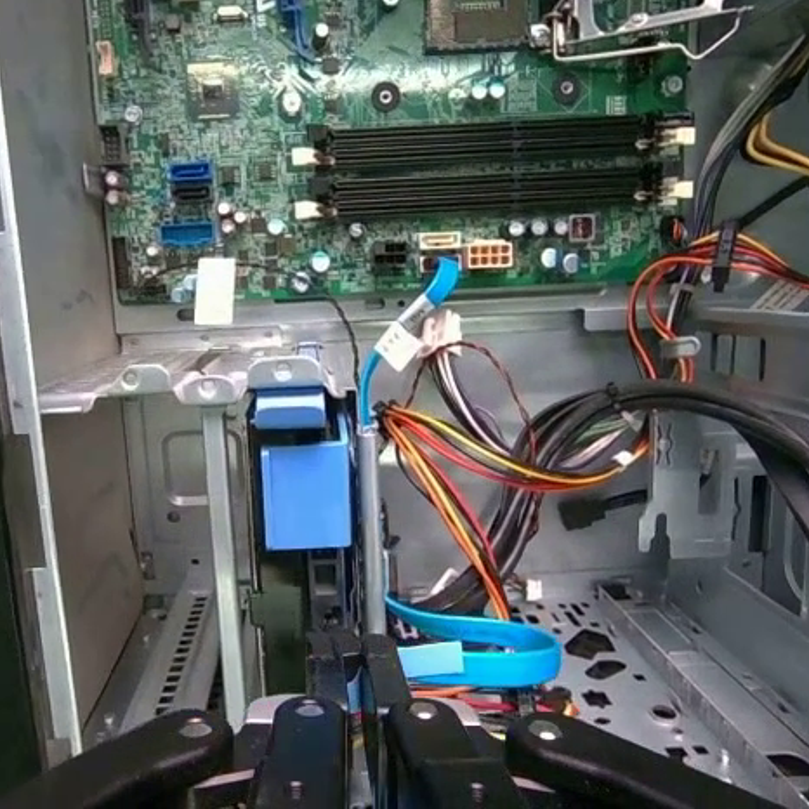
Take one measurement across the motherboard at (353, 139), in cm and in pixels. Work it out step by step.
Real size ≈ 23.5 cm
Edge pixels: (103, 139), (686, 139)
Size in the image = 686 - 103 = 583 px
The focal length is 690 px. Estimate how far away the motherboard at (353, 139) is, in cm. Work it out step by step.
Distance = focal length × real size / size in the image = 690 × 23.5 / 583 = 27.8 cm
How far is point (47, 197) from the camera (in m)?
0.238
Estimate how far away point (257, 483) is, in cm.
17.0
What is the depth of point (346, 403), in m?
0.174
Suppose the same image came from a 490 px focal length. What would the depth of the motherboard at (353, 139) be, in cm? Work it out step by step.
Distance = focal length × real size / size in the image = 490 × 23.5 / 583 = 19.8 cm
